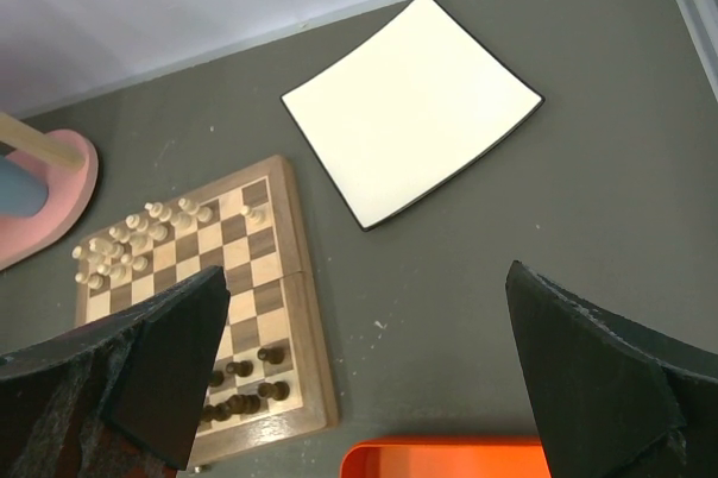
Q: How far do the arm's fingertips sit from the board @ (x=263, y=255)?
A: About 34.8 centimeters from the board.
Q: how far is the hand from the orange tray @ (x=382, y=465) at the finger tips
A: It measures 30.9 centimeters.
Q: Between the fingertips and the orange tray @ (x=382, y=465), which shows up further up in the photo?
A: The fingertips are further up in the photo.
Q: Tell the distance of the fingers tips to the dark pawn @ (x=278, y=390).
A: Around 30.6 centimeters to the dark pawn @ (x=278, y=390).
